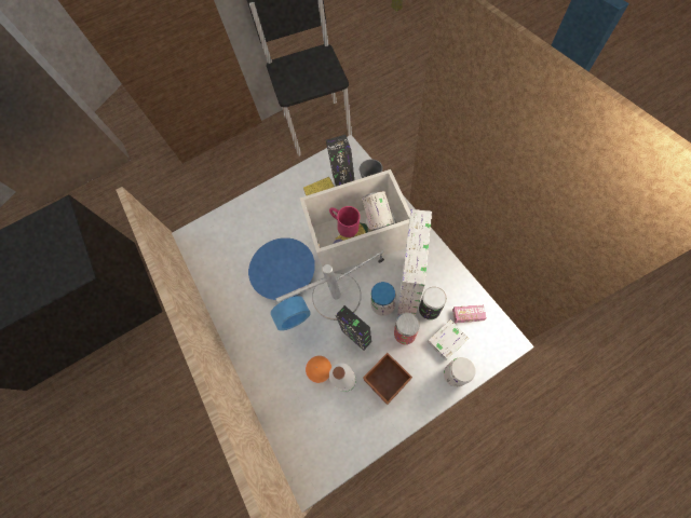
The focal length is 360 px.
Input: Depth of the bin located at column 387, row 378 from the viewer in millimetres?
Output: 1047
Input: For this image, is the camera closer to the spot at column 48, row 214 or not, when compared with the spot at column 466, row 322?
Output: no
Input: How much distance separates the camera from the spot at column 273, row 254 in millimetres?
Output: 1245
Input: Which one is more distant from the lens: the spot at column 167, row 377 or the box located at column 448, row 340?
Output: spot at column 167, row 377
Input: What's the z-distance of the spot at column 447, row 376 from the camera in millimetres?
Output: 984
